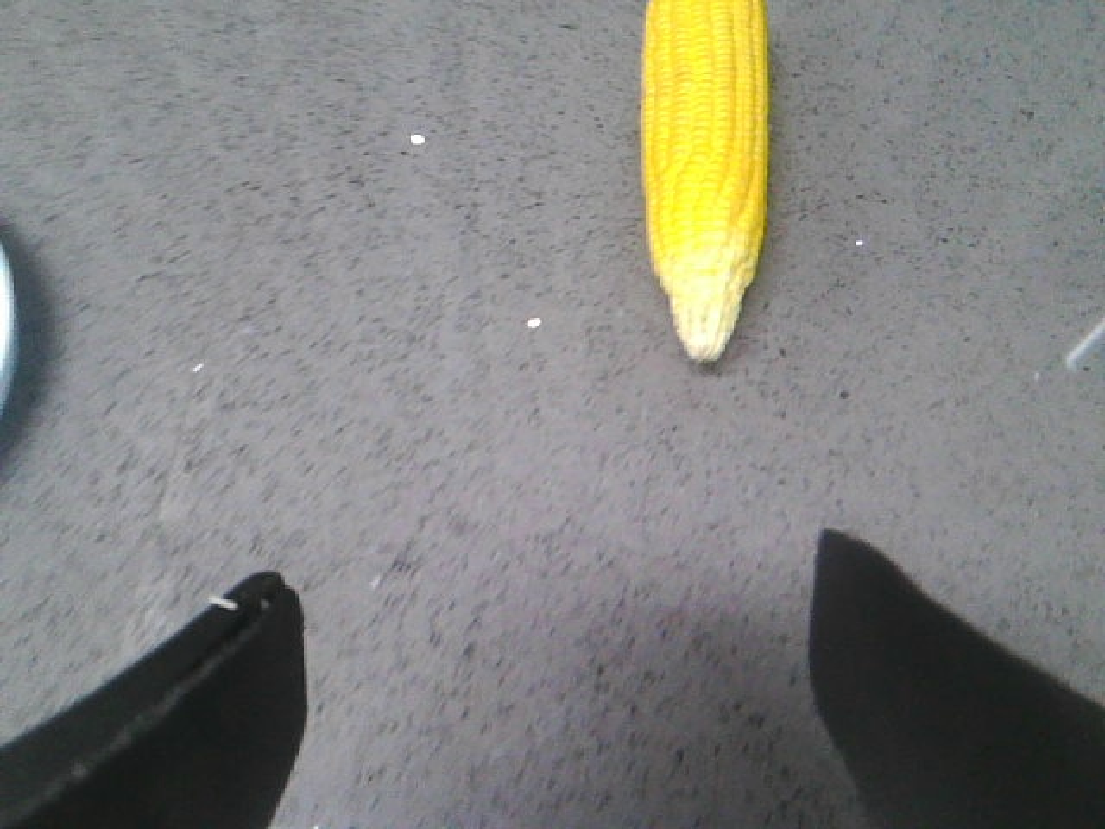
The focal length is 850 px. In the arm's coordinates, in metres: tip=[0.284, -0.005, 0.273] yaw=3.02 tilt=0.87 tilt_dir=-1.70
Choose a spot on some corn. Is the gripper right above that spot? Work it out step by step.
Corn: at (705, 164)
Where the gripper would land: (565, 764)
Offset right in the image ≈ 0.053 m
Offset up in the image ≈ 0.191 m
Image right, in the arm's axes = (cos(yaw), sin(yaw)) = (cos(3.02), sin(3.02)) = (-0.993, 0.121)
Image up, in the arm's axes = (-sin(yaw), cos(yaw)) = (-0.121, -0.993)
Move = offset right * image right + offset up * image up = 0.053 * (-0.993, 0.121) + 0.191 * (-0.121, -0.993) = (-0.076, -0.183) m
New position = tip + move = (0.284, -0.005) + (-0.076, -0.183) = (0.208, -0.188) m
Distance to move = sqrt((-0.076)^2 + (-0.183)^2) = 0.198 m
Lined up (within 0.02 m)? 0.198 >= 0.02, so no
